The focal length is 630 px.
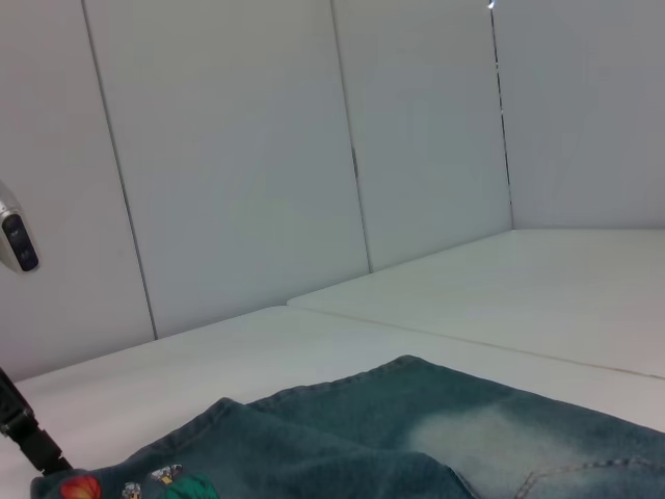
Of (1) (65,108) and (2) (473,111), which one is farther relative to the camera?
(2) (473,111)

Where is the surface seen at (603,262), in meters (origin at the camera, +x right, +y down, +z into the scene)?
(0.393, 0.018, 0.942)

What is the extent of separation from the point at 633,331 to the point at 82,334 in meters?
0.683

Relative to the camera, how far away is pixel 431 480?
0.343m

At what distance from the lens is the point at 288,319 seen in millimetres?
896

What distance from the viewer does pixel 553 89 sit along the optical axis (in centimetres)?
117.8

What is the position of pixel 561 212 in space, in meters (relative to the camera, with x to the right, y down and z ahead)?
(0.432, -0.074, 1.229)

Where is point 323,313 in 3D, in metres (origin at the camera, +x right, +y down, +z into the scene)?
(-0.022, 0.090, 0.897)

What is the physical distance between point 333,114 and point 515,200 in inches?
18.29

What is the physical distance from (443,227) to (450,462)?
2.668 ft

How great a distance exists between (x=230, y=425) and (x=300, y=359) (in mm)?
217

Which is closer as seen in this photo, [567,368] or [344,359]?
[567,368]

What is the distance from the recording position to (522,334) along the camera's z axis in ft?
2.231

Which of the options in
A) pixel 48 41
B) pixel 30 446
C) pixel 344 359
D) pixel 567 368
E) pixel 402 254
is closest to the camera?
pixel 30 446

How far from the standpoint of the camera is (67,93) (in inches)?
32.54

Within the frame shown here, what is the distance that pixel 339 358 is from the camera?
2.279 ft

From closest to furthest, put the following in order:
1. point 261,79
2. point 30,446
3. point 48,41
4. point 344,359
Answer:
point 30,446
point 344,359
point 48,41
point 261,79

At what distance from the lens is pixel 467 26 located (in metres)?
1.200

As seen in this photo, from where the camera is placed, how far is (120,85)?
0.861 meters

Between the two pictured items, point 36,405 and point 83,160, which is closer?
point 36,405

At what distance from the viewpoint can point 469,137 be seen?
4.024ft

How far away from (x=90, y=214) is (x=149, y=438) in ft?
1.316

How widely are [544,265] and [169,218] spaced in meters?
0.571
